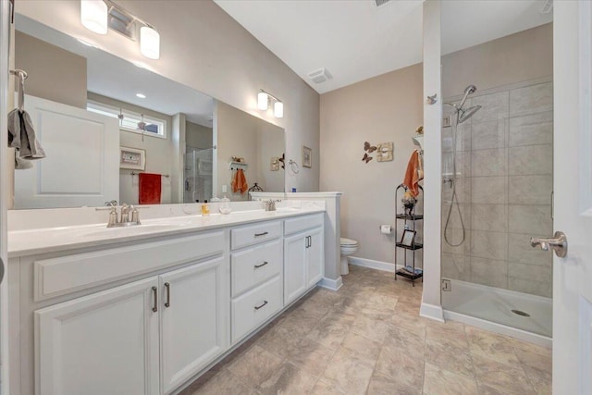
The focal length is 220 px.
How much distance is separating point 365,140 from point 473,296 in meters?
2.13

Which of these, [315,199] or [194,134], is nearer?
[194,134]

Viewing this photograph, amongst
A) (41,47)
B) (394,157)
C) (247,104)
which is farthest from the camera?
(394,157)

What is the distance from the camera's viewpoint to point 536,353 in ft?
4.57

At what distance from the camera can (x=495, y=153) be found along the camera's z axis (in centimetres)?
217

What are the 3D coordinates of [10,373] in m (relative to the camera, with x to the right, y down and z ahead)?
(-0.86, 0.53, 0.65)

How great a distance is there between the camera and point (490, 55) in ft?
7.31

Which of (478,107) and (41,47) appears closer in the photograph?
(41,47)

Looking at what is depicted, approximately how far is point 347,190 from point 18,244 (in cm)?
302

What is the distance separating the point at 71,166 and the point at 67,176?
0.05 m

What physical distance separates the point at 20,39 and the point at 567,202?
2169mm

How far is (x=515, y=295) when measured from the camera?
6.67ft

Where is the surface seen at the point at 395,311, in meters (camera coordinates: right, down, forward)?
(0.88, 1.01, 1.90)

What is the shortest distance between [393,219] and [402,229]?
17 centimetres

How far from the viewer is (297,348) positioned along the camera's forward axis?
1443mm

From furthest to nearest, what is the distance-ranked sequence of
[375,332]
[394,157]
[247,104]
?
[394,157] > [247,104] > [375,332]

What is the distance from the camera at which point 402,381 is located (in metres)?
1.19

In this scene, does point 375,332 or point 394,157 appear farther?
point 394,157

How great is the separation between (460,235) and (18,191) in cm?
336

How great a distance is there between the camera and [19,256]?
0.65 meters

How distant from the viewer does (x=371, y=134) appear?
2996 millimetres

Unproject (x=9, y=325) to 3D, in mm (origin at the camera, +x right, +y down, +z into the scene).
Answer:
(-848, 378, 637)

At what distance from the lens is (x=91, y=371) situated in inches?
30.9
